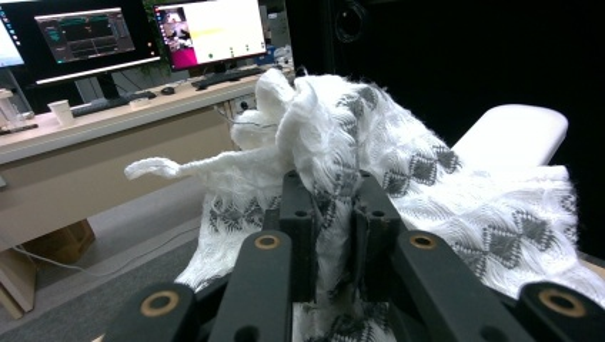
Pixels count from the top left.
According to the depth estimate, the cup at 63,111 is 1.33 m from the camera.
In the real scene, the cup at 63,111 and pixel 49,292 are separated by 0.89 m, point to point.
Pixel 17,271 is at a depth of 1.43 m.
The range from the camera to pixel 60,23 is 1.48 m.
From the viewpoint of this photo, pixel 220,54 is 1.92 m away.
